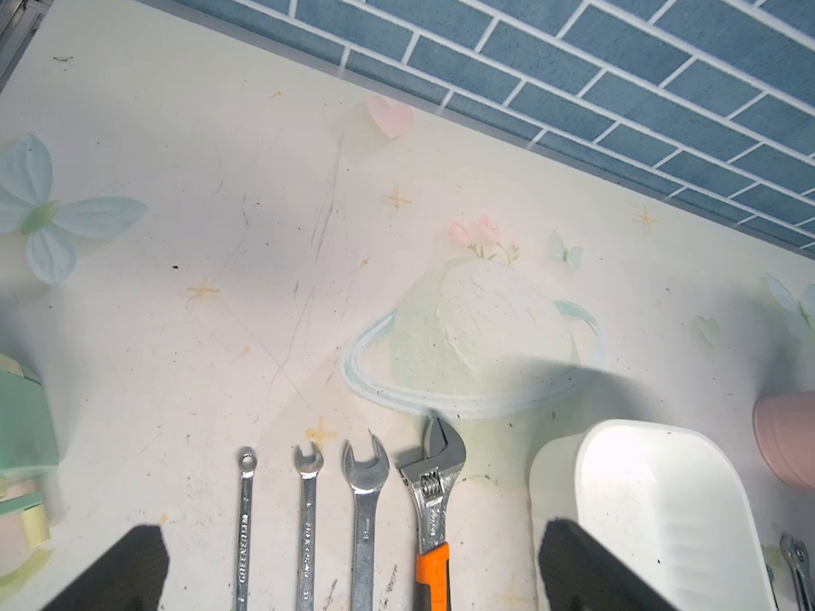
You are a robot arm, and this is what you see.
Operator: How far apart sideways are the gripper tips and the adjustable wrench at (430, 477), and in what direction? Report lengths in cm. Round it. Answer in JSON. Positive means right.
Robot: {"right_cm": 6}
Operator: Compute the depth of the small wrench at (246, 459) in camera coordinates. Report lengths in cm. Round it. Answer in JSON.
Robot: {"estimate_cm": 28}
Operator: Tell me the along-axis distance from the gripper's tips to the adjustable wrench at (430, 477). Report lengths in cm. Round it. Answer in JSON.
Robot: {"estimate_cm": 15}
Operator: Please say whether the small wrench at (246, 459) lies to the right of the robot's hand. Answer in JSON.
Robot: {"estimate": false}
